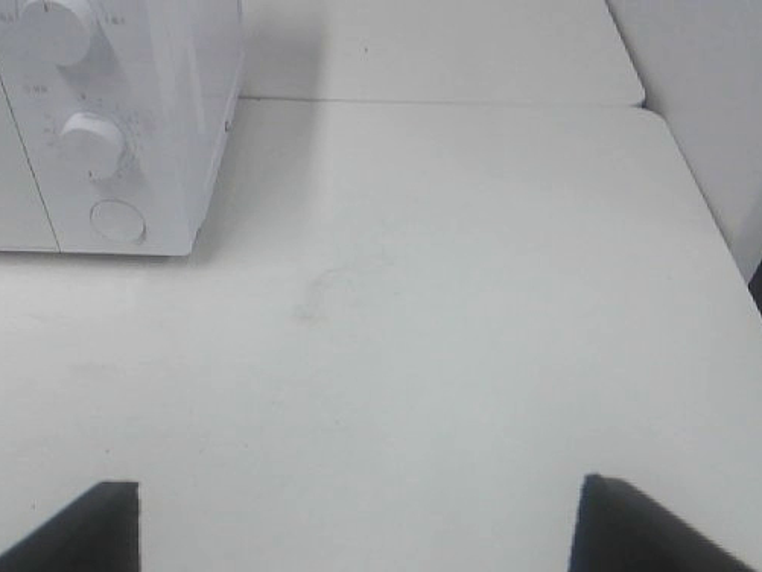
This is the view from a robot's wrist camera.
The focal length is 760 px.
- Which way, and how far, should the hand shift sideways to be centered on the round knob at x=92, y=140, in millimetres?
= left: 147
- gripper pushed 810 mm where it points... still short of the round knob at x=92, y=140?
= no
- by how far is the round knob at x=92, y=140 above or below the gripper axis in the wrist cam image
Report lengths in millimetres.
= up: 20
